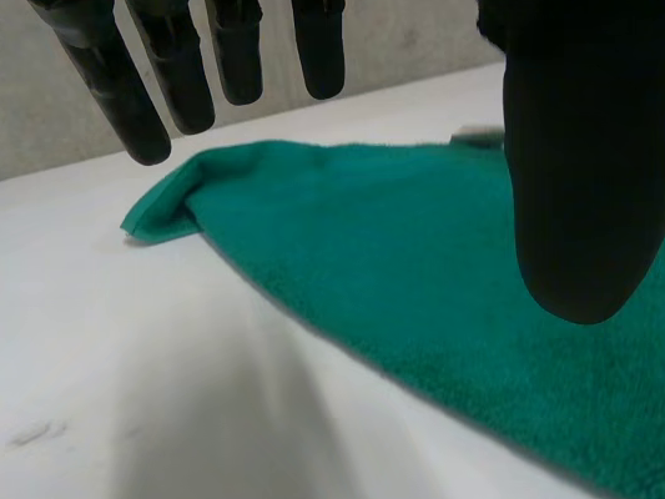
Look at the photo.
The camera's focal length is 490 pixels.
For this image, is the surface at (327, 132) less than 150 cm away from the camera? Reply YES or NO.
YES
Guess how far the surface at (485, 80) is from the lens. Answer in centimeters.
76.8
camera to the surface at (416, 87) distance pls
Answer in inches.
31.3
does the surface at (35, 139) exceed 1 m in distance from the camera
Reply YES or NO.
NO
